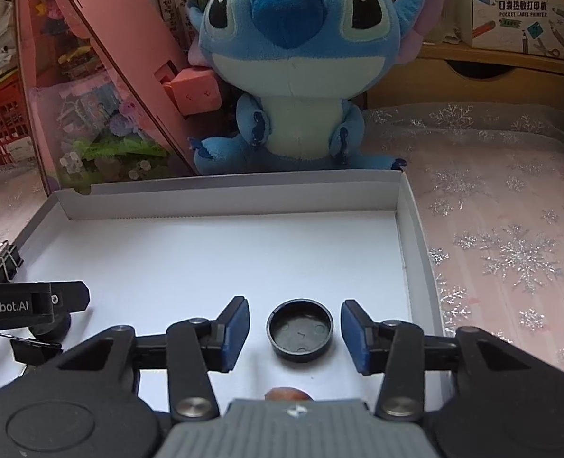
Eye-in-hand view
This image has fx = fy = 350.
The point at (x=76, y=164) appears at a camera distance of 0.30 metres.
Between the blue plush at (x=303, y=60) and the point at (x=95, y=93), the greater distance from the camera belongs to the point at (x=95, y=93).
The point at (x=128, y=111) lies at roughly 0.25 metres from the camera.
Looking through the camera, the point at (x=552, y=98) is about 0.27 metres away.
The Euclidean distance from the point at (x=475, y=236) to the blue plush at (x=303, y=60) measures 0.16 metres.
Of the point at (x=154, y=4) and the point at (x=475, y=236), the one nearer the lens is the point at (x=475, y=236).
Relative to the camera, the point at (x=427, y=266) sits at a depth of 0.17 metres.
